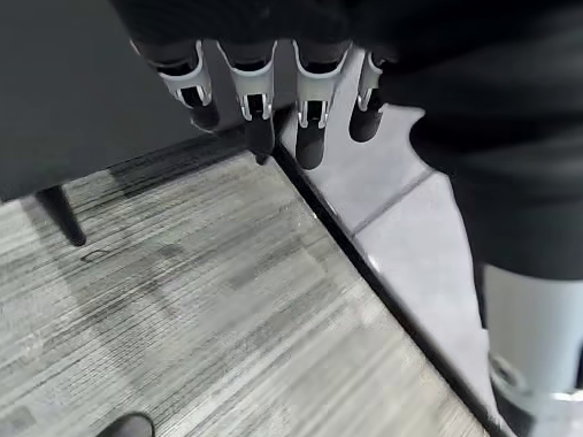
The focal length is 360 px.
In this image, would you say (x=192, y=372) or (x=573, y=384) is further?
(x=192, y=372)

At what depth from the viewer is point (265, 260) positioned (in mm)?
640

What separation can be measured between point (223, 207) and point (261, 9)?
605mm

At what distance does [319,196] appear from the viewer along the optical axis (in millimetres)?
726

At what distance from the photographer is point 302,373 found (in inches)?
22.78

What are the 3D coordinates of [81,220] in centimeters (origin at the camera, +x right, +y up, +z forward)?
(-32.9, -0.3, 57.1)

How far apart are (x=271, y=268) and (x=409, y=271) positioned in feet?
0.811

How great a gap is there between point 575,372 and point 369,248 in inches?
24.59

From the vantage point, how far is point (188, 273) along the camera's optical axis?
58.8 cm

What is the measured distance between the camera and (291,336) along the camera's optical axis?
59.7 centimetres

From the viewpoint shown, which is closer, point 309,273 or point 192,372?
point 192,372

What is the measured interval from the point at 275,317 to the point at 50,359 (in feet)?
1.045

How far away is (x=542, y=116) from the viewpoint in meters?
0.045

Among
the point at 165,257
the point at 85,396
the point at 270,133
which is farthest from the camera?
the point at 165,257

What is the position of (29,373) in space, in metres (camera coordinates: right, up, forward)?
(-0.342, -0.203, 0.474)

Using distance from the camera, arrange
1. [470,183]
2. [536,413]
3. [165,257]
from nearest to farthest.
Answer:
[470,183], [536,413], [165,257]

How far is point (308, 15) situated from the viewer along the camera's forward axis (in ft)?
0.223

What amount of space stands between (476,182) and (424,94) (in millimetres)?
17

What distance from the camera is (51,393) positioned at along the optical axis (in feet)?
1.551

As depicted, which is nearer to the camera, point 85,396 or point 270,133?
point 270,133

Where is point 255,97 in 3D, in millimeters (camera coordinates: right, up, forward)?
(-15, 50, 151)

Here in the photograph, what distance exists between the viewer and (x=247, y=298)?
601 mm

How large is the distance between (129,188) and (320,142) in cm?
53.9
